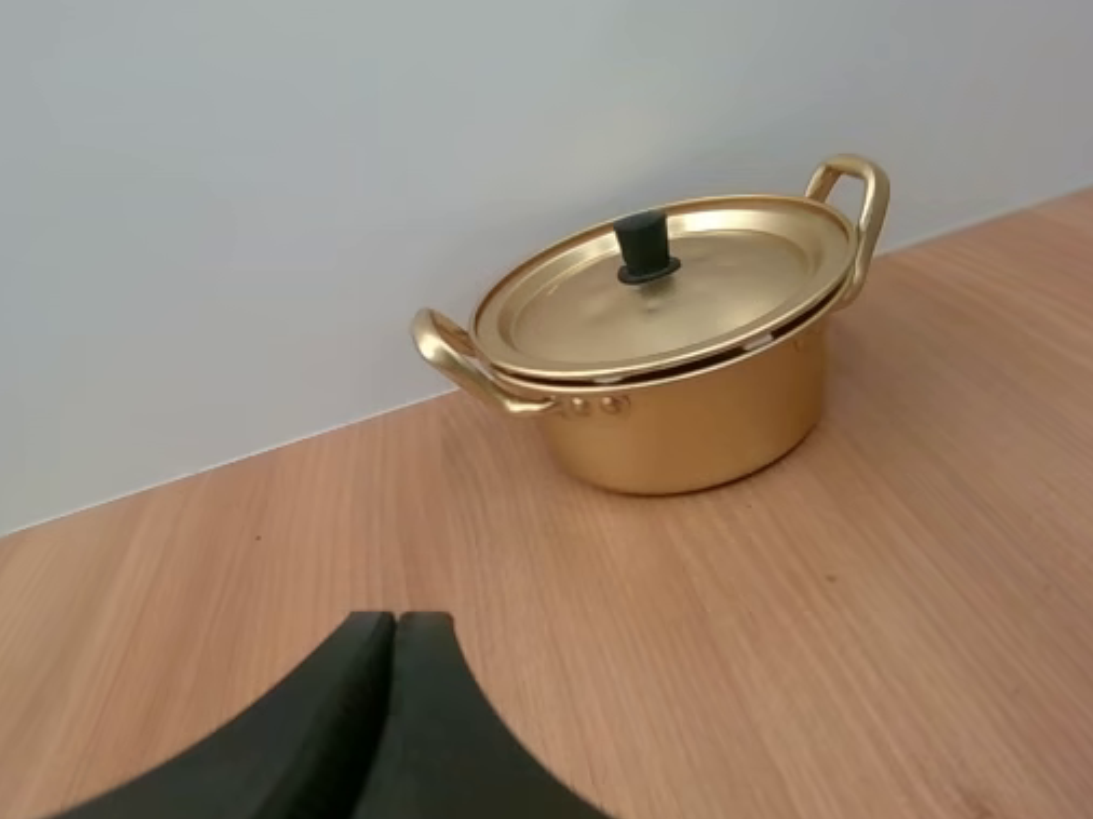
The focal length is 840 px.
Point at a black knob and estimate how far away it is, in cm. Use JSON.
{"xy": [640, 234], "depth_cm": 35.5}
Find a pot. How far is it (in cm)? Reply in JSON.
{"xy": [659, 340], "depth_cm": 32.3}
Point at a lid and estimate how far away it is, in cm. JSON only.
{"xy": [675, 286], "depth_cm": 35.2}
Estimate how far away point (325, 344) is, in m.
0.484
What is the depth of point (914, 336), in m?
0.404
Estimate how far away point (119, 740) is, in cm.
33.2
